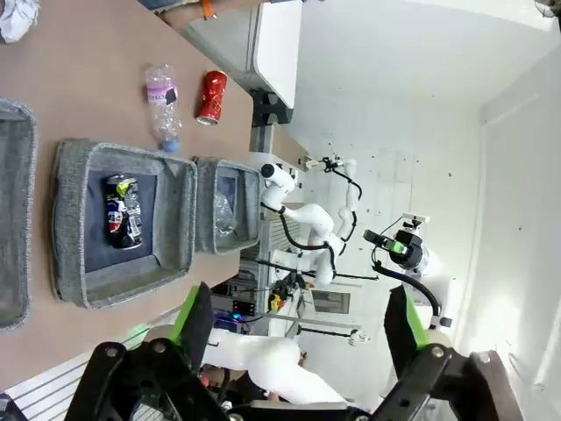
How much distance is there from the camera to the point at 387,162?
11.452 ft

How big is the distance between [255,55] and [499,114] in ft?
9.968

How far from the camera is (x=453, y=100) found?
10.264 ft

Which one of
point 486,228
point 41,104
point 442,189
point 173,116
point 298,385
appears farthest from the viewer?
point 442,189

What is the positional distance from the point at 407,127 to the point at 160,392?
12.361ft

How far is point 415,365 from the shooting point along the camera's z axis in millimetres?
88

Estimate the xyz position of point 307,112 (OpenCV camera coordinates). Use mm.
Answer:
(274, -1226, 3692)

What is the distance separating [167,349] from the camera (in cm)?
9.7

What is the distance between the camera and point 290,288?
2384mm

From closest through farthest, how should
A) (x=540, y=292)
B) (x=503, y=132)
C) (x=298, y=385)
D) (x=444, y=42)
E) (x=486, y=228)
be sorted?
(x=298, y=385) < (x=540, y=292) < (x=444, y=42) < (x=503, y=132) < (x=486, y=228)

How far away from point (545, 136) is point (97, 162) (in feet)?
9.583

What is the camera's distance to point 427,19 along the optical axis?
72.90 inches

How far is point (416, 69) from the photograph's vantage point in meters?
2.672

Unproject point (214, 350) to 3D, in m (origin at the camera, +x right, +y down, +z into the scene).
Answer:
(-0.199, 0.384, 0.834)

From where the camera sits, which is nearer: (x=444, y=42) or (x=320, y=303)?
(x=444, y=42)

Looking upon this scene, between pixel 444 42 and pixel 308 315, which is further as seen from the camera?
pixel 308 315

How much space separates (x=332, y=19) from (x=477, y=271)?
9.922 ft

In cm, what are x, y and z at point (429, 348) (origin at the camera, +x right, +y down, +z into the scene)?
(4.9, 4.5, 9.4)

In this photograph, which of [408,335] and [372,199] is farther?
[372,199]

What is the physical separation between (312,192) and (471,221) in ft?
6.260

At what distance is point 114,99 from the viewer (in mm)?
442

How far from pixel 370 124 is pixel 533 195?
1985 millimetres

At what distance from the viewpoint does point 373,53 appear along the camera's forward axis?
2.531 meters
